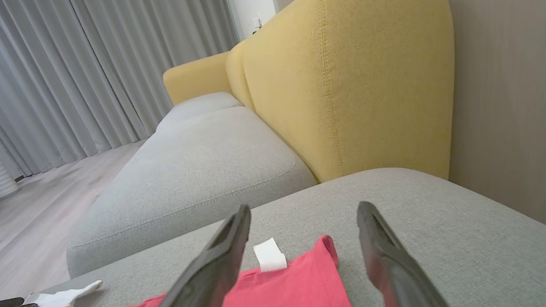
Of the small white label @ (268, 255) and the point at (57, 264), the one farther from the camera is the point at (57, 264).
